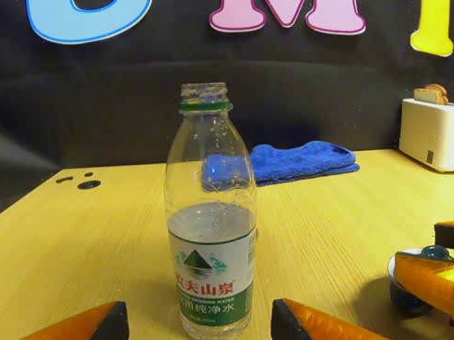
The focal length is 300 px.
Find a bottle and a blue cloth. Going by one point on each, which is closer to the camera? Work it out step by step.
Bottle: at (208, 170), depth ≈ 16.6 cm
Blue cloth: at (315, 160), depth ≈ 55.9 cm
Depths: 16.6 < 55.9
Closer to the camera: bottle
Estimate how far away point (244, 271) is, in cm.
18.8
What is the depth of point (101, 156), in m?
0.67
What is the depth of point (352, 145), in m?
0.66
